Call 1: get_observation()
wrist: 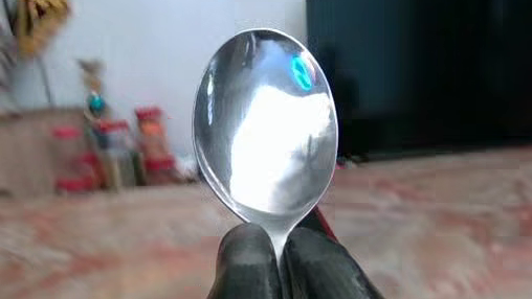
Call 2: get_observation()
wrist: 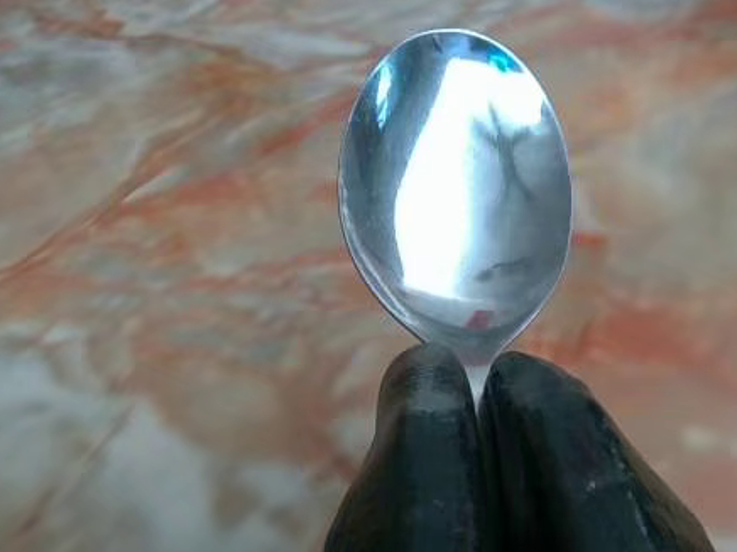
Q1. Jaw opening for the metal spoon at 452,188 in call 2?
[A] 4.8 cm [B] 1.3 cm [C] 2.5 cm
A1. A

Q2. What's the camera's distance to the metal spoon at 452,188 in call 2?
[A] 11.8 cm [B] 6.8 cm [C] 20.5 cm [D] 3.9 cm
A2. A

